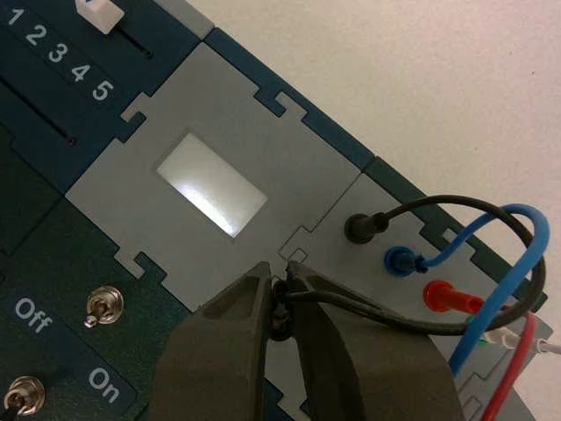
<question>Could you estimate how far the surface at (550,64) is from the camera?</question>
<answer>10.8 inches</answer>
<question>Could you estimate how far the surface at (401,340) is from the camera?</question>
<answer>3.1 inches</answer>
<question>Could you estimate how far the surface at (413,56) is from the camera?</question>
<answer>10.7 inches</answer>
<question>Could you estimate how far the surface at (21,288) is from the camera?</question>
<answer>6.4 inches</answer>
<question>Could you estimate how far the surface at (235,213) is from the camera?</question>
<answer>6.7 inches</answer>
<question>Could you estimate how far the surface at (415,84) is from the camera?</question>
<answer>10.6 inches</answer>
